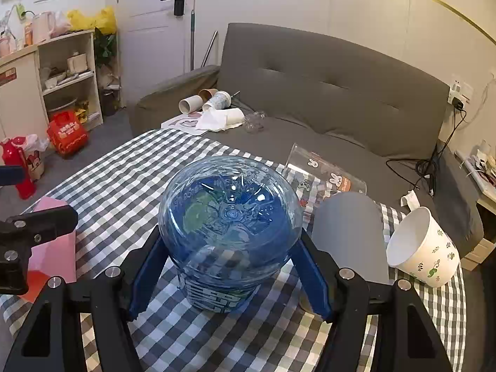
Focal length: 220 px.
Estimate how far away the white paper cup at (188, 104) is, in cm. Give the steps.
Actual size ≈ 11.6 cm
Endpoints: (179, 108), (203, 100)
Apparent size = √((203 − 179)² + (108 − 100)²) = 25 px
Distance from the camera = focal length × actual size ÷ apparent size = 220 × 11.6 ÷ 25 = 102.1 cm
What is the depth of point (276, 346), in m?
0.123
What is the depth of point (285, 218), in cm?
9.5
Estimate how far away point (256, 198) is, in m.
0.100
